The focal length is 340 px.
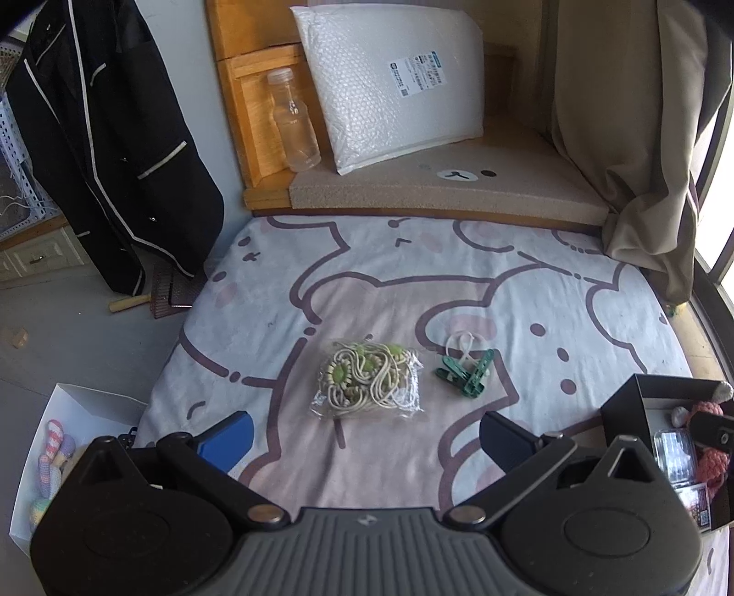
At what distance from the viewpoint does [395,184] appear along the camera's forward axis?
46.4cm

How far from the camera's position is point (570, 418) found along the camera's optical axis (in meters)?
0.299

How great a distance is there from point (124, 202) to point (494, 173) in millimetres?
565

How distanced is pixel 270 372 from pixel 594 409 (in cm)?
35.1

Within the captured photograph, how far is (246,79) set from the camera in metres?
0.357

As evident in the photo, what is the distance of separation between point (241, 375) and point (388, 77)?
1.517 ft

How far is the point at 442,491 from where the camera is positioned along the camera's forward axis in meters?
0.269

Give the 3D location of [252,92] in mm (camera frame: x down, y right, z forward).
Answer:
(-323, -159, 377)

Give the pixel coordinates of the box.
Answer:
(642, 394)

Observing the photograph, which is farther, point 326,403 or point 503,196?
point 503,196

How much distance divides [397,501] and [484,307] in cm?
23.7

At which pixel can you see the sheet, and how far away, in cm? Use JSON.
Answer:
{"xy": [528, 284], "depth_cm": 41.0}

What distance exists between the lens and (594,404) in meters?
0.304

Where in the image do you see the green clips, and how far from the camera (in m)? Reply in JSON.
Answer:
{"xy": [466, 372], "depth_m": 0.324}

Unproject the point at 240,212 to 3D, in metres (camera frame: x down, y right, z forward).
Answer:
(-0.179, -0.199, 0.499)

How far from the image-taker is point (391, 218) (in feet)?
1.633

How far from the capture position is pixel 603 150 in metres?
0.427

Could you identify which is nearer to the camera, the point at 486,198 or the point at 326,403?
the point at 326,403

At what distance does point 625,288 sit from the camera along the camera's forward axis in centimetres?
40.6

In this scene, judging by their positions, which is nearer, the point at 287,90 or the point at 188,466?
the point at 188,466
